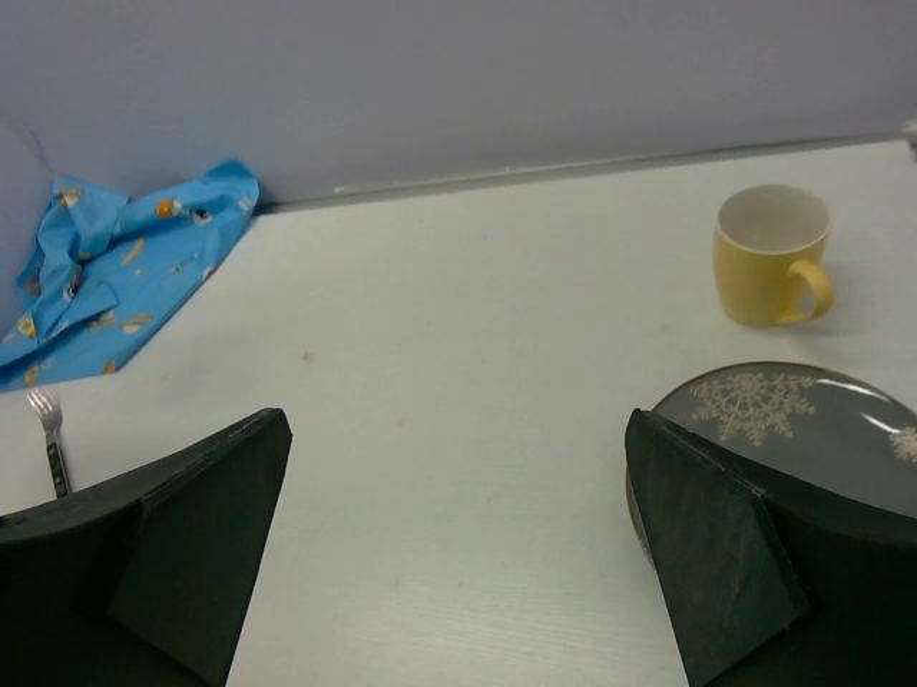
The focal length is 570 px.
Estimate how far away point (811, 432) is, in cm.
41.3
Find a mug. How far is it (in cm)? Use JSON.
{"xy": [771, 254], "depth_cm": 40.7}
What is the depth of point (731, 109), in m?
0.61
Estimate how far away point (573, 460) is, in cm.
46.0
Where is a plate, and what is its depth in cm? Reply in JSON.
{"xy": [803, 430], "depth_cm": 41.6}
